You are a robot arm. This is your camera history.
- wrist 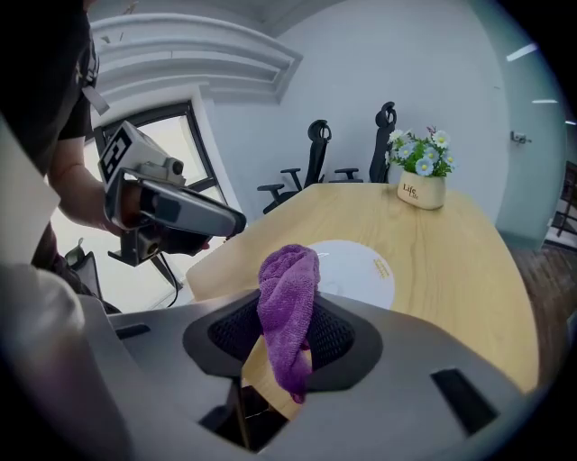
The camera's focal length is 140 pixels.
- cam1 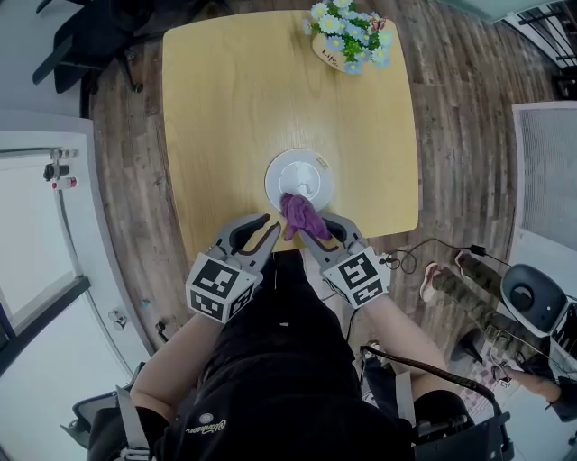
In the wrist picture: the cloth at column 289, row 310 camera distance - 7.6cm
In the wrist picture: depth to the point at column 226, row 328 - 6.0cm
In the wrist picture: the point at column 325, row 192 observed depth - 48.8cm
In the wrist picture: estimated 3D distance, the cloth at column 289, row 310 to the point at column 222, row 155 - 135.4cm
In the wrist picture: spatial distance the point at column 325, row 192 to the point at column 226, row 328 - 50.0cm
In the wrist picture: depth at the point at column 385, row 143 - 74.0cm
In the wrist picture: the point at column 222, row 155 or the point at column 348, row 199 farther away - The point at column 222, row 155
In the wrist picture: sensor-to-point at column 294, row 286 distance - 8.5cm
